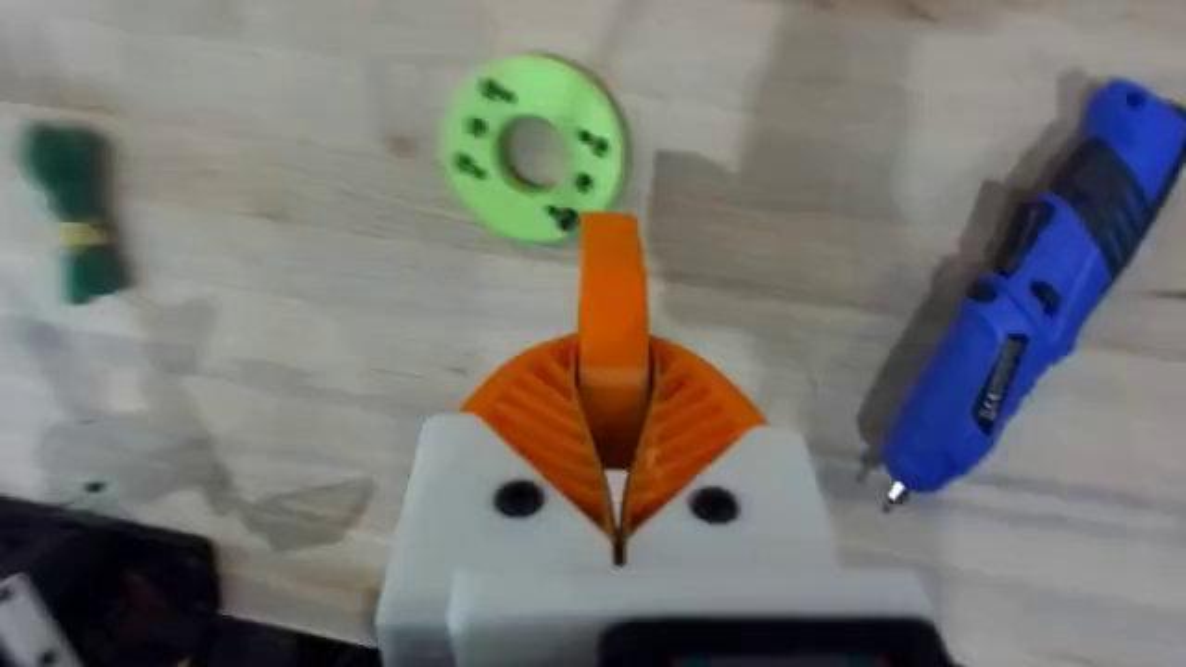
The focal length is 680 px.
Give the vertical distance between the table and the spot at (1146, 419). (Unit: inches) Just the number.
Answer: 0
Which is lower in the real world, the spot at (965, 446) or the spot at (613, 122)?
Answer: spot at (613, 122)
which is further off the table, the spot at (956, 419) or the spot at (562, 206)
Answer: spot at (956, 419)
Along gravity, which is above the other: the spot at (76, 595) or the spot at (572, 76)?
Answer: spot at (76, 595)
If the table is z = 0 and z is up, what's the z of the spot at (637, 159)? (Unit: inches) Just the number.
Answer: 0
